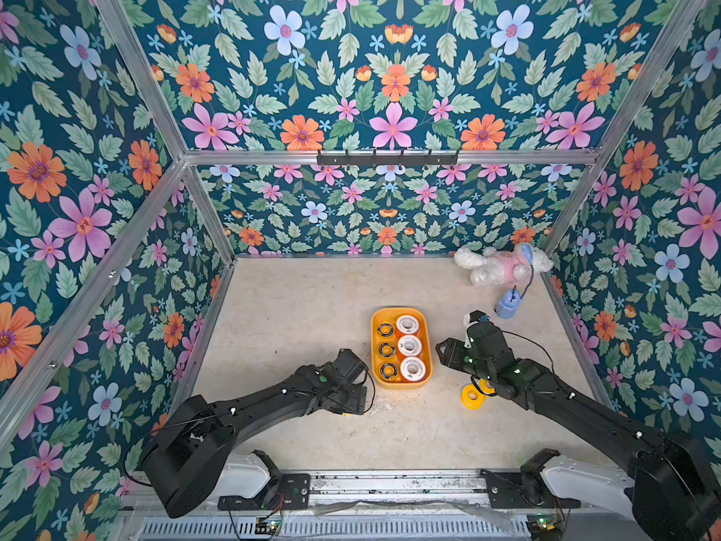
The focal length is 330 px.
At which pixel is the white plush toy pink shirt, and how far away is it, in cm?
(488, 267), 105.7 cm
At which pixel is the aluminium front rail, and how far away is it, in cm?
(331, 492), 76.6 cm
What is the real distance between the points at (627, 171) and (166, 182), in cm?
121.0
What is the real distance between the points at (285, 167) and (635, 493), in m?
1.04
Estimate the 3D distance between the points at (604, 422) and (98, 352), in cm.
94.3
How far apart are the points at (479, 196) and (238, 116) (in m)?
0.75
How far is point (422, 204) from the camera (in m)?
1.10
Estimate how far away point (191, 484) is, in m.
0.41
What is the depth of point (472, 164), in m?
0.99
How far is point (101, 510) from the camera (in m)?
0.69
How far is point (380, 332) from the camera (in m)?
1.00
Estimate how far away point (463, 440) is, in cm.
82.8
